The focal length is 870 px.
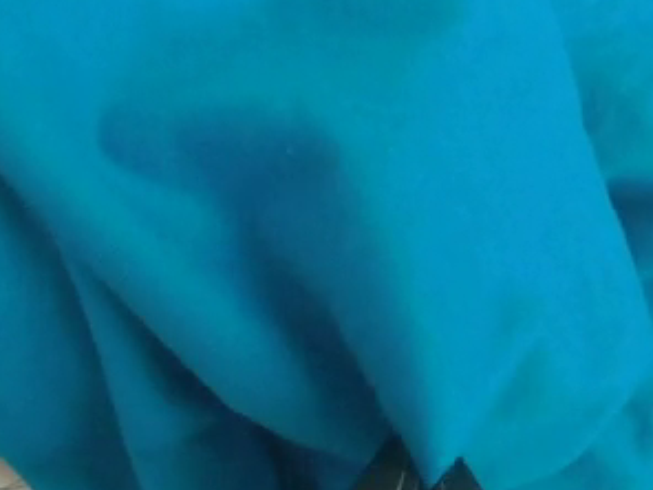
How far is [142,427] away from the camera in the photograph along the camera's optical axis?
146 millimetres

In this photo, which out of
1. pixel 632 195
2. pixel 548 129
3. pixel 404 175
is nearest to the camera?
pixel 404 175

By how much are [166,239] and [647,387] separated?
0.10 metres

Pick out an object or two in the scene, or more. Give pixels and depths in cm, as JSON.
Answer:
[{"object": "blue cloth", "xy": [294, 177], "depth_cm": 13.3}]

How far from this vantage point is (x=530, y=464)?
0.471 ft

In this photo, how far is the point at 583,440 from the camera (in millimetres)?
151

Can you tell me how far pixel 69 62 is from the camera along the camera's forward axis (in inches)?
5.67

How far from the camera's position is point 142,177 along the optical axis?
0.459 feet

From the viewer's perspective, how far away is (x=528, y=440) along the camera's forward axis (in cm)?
14.2

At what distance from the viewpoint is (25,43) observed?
0.14m

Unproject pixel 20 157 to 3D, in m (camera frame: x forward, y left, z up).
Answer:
(0.135, 0.044, 0.012)

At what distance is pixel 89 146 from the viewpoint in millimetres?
140

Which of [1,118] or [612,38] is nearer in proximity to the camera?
[1,118]

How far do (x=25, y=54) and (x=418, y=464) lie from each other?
8.5 centimetres

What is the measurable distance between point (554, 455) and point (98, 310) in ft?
0.27

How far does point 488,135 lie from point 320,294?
4.0 cm

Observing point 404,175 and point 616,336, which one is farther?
point 616,336

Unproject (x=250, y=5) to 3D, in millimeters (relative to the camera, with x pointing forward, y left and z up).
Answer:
(159, 13, 41)
